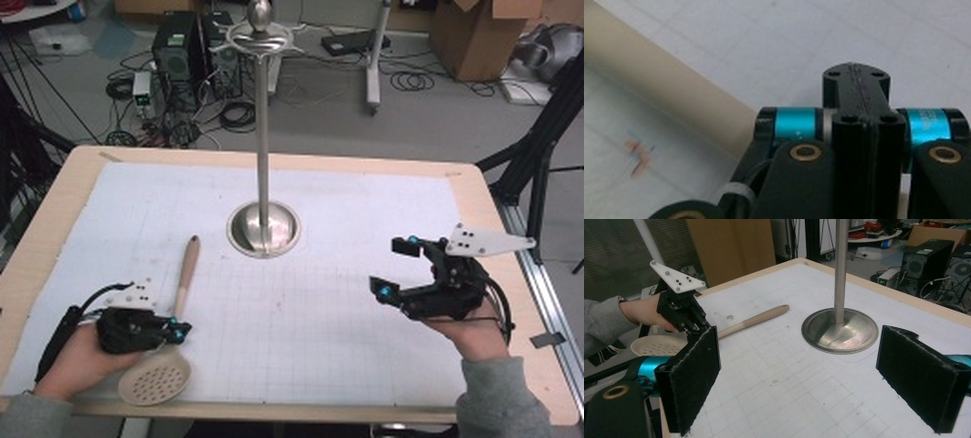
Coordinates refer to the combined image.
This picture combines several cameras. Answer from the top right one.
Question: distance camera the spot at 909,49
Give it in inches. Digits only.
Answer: 5.1

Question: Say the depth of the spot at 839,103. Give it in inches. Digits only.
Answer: 3.2

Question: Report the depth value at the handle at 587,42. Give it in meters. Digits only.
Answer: 0.104

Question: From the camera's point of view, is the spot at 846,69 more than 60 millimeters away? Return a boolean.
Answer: true

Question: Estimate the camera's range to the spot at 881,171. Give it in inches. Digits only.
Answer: 3.0

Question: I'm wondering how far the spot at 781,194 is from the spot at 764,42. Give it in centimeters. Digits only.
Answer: 7.6

